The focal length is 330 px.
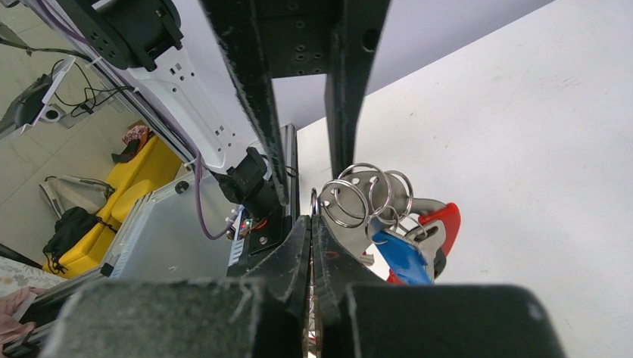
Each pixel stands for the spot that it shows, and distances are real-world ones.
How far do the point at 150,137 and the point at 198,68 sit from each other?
2701 millimetres

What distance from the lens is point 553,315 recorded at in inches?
11.87

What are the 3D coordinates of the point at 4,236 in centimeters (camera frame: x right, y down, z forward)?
(-203.0, 37.4, 209.3)

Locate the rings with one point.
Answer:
(365, 196)

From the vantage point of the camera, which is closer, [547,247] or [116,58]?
[547,247]

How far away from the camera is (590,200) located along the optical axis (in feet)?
1.173

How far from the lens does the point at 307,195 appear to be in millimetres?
620

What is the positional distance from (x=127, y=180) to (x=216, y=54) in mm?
2271

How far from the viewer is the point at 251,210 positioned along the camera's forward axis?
24.09 inches

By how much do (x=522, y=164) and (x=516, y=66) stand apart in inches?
9.87

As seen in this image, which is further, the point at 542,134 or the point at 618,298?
the point at 542,134

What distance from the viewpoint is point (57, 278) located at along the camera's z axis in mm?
2159

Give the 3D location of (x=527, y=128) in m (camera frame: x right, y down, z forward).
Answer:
(0.307, -0.074, 0.474)

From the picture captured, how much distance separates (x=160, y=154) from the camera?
294.9cm

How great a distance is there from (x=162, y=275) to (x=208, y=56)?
486mm

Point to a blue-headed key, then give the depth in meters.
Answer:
[403,259], 0.169 meters

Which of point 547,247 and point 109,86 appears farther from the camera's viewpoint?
point 109,86

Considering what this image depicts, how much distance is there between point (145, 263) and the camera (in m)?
0.733

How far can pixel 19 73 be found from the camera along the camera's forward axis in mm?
2456
